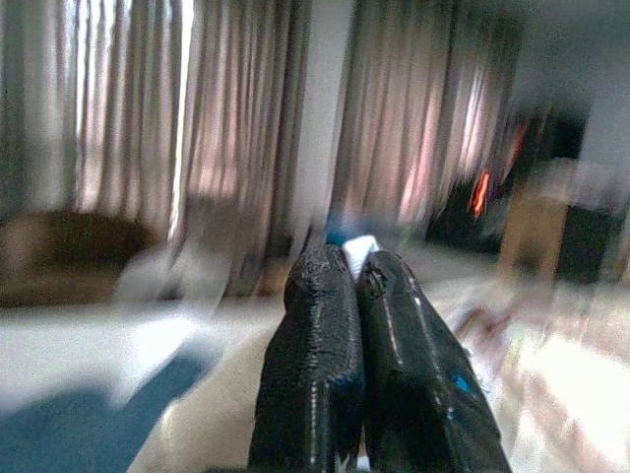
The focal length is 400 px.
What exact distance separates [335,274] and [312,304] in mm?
11

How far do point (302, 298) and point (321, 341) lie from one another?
11 millimetres

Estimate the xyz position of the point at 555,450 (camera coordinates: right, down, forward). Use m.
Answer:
(0.259, 0.232, 0.435)

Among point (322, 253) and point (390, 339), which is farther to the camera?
point (322, 253)

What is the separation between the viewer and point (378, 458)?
62 mm

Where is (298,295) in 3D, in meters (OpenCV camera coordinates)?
(-0.004, 0.010, 0.072)

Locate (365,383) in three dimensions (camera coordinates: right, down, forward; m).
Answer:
(0.007, 0.023, 0.064)

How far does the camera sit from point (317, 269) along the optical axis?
79mm

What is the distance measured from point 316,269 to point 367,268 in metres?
0.011

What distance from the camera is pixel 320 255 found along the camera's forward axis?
8.5cm

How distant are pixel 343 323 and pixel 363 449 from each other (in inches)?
0.94

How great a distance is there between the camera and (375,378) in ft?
0.199

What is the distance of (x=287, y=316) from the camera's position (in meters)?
0.068

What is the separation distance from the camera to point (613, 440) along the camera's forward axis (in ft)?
1.524

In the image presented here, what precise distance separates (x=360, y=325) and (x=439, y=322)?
0.013 m

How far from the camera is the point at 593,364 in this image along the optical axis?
0.579 meters

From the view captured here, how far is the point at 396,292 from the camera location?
7.2 centimetres

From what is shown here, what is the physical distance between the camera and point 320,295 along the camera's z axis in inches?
2.77

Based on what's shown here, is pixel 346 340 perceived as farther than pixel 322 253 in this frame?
No
